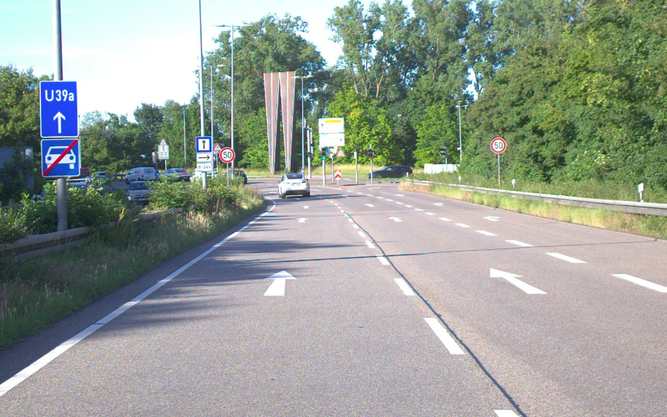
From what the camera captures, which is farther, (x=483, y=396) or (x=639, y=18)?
(x=639, y=18)

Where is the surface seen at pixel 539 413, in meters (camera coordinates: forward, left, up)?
(9.22, -1.35, -1.33)

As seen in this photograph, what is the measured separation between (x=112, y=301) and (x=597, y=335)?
6629 mm

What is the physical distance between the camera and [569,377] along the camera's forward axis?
1093cm

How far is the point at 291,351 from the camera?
41.0 feet

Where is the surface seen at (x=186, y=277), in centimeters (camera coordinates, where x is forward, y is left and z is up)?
(2173, 228, -106)

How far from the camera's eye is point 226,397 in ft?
32.2

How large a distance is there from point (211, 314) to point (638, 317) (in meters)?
4.75

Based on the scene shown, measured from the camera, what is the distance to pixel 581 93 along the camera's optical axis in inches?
2575

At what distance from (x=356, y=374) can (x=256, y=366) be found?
37.4 inches

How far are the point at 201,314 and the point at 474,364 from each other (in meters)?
4.87

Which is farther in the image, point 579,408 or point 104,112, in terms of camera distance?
point 104,112

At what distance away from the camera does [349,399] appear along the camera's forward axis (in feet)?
32.6

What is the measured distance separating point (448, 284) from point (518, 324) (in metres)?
5.40

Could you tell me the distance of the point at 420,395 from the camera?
1004 cm

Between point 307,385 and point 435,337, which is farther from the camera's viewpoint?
point 435,337

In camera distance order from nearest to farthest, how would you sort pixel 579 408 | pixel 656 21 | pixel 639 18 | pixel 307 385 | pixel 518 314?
pixel 579 408, pixel 307 385, pixel 518 314, pixel 656 21, pixel 639 18

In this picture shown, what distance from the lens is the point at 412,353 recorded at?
12.3 m

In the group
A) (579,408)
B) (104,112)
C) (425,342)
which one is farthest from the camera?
(104,112)

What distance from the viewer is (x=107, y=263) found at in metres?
20.5

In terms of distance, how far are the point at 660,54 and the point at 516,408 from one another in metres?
41.5

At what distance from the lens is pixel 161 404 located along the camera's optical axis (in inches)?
379

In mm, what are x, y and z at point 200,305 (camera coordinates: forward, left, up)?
(17035, 1607, -1164)
